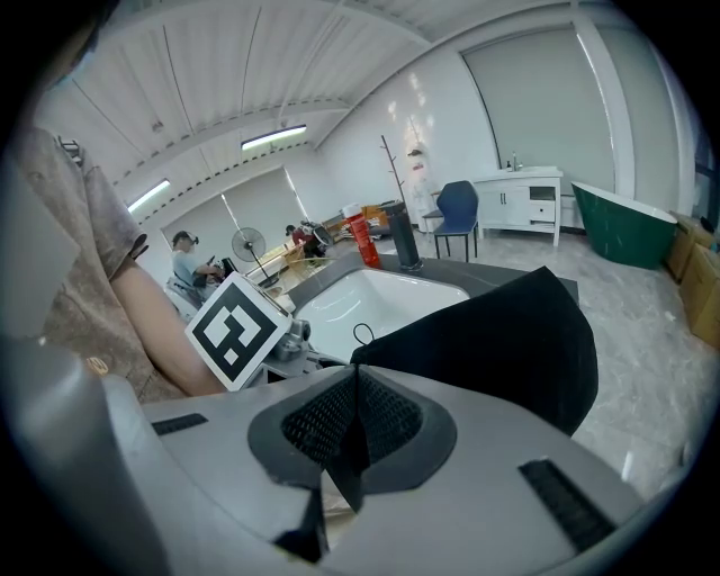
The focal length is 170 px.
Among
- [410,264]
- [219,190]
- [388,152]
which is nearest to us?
[410,264]

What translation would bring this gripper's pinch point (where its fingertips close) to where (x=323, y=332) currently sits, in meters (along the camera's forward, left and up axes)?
(0.393, 0.101, -0.092)

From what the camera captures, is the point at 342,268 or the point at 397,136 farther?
the point at 397,136

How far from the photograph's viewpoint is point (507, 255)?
4.845ft

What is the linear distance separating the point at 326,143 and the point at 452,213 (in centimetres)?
418.8

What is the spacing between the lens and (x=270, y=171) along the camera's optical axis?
12.376 ft

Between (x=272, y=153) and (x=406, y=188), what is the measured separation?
380.2 cm

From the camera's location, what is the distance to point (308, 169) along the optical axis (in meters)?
4.236

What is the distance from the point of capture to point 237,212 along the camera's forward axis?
361.4cm

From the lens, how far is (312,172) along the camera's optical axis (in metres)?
4.294

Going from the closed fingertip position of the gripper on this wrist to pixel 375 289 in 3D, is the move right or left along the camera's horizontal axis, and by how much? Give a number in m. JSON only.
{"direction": "right", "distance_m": 0.062}

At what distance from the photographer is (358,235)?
0.562m

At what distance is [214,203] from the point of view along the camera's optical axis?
3.283 meters

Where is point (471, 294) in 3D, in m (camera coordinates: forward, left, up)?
(0.302, -0.225, -0.019)

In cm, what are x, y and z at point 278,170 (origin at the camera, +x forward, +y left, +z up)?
(386.7, 219.5, 312.3)

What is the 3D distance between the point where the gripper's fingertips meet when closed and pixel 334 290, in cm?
49.6

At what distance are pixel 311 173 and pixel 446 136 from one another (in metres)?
3.721

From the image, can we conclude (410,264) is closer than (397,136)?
Yes

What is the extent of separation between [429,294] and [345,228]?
4.031m

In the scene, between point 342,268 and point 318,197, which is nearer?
point 342,268

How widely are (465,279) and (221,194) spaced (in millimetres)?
5298

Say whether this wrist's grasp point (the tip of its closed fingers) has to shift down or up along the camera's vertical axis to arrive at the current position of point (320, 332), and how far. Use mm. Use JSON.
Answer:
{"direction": "down", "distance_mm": 91}

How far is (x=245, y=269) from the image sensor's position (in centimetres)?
392.6

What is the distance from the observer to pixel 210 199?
3.221 metres

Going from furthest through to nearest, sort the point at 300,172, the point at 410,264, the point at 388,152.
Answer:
the point at 300,172, the point at 388,152, the point at 410,264

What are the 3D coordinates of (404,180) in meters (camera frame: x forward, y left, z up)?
(2.879, -0.863, 1.984)

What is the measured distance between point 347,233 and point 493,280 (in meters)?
4.071
